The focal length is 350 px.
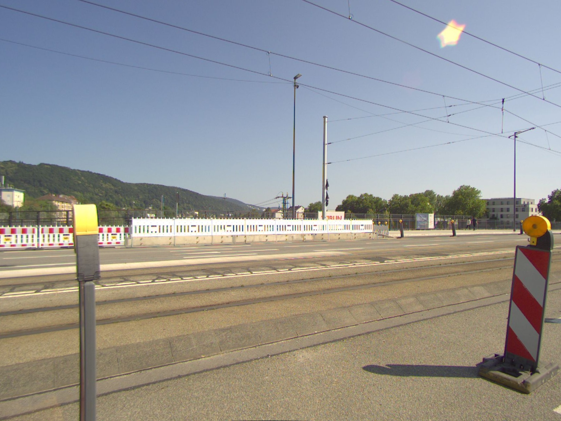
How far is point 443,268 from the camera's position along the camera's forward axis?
8.59 meters

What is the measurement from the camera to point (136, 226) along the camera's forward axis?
58.0 ft

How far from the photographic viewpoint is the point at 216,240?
1984cm

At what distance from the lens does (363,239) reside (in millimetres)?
21800

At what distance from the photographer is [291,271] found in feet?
25.1

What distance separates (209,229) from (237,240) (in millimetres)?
1832

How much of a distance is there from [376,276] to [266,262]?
308cm

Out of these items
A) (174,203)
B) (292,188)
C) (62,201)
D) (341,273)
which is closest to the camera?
(62,201)

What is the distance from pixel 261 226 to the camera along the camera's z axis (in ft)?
71.3

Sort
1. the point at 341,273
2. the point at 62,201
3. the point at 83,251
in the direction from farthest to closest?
the point at 83,251
the point at 341,273
the point at 62,201

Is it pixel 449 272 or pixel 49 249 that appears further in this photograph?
pixel 49 249

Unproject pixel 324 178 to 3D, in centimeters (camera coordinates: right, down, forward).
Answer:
(371, -254, 2909)

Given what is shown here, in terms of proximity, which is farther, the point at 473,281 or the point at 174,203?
the point at 174,203

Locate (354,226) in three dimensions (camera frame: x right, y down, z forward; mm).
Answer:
(5511, 1153, 25993)

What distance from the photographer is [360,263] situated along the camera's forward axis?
29.6ft

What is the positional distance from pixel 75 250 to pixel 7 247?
401cm

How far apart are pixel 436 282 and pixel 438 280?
28 centimetres

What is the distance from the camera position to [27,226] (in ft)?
51.3

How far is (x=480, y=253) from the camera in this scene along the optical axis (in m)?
11.9

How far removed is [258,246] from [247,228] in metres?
4.66

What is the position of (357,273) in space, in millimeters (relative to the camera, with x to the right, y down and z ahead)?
(1699, 1335, 7723)

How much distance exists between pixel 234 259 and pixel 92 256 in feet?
18.3

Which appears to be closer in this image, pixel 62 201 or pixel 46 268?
pixel 62 201
